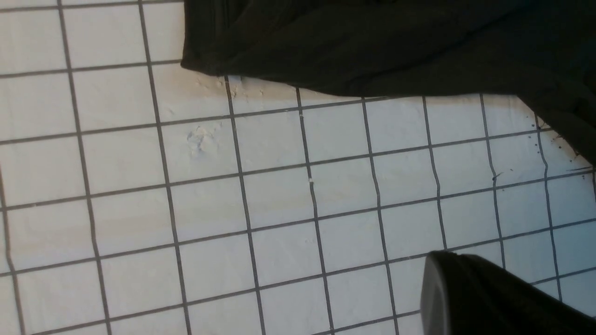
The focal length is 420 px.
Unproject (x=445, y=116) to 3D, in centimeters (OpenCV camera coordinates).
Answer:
(11.3, -4.4, 32.6)

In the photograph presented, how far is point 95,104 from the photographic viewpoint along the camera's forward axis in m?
0.276

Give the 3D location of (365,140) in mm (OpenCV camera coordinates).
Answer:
(49, -24, 312)

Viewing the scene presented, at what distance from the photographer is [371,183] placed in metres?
0.313

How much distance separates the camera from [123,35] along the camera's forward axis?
28.0cm

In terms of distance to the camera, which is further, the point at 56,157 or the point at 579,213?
the point at 579,213

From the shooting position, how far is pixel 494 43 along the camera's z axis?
32.7 centimetres

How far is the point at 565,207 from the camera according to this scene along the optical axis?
0.345 metres

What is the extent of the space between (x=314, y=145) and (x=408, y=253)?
10.8cm

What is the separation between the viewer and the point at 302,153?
11.93 inches

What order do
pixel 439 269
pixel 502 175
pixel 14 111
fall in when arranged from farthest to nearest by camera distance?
pixel 502 175 > pixel 14 111 > pixel 439 269

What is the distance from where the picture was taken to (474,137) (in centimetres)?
33.0

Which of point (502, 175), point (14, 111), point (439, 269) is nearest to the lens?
point (439, 269)

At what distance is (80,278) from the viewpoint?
0.892 feet

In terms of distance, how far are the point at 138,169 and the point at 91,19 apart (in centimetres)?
10.2

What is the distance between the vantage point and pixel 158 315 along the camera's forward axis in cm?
28.1

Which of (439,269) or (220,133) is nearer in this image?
(439,269)

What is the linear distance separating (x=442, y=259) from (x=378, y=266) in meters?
0.210

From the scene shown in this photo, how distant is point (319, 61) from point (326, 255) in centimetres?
13.9

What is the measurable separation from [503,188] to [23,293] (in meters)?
0.347

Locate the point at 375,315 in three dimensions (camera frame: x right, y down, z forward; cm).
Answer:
(5.6, 10.5, 31.0)

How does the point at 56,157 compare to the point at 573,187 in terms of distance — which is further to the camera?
the point at 573,187

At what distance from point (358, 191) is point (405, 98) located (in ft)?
0.264
